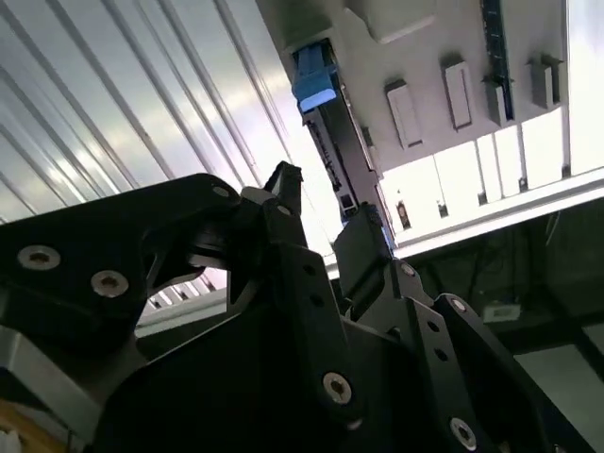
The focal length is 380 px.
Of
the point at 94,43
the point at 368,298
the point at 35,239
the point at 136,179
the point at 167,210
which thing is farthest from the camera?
the point at 136,179

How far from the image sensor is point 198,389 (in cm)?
6.1

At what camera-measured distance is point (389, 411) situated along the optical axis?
70 millimetres

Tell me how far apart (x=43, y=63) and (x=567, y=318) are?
191.4cm

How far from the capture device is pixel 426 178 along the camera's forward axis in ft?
1.213

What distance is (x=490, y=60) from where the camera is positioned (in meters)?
0.295

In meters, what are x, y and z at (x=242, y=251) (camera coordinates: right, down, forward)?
(-0.017, 0.008, 0.109)

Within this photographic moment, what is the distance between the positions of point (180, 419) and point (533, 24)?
35.3 centimetres

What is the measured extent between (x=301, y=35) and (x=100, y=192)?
255 mm

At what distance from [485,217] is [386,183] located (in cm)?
11.7

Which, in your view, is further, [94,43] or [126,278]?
[94,43]

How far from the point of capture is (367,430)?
0.064 meters

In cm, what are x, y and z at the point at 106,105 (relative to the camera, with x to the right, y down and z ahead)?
(-17.4, -10.7, 33.3)

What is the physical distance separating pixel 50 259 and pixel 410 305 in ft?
0.263

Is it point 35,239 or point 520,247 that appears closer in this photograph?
point 35,239

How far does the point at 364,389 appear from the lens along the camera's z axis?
0.072 m

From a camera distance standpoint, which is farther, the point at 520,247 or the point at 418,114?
the point at 520,247

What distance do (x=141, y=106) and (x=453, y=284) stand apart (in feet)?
4.697

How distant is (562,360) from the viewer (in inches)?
58.88

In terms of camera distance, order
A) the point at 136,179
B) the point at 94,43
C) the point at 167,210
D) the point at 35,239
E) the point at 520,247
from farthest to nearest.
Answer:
the point at 520,247 → the point at 136,179 → the point at 94,43 → the point at 167,210 → the point at 35,239

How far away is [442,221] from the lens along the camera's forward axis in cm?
39.5

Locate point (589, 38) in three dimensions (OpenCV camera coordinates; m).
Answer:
(0.231, -0.149, 0.296)

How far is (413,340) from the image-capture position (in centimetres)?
8.7
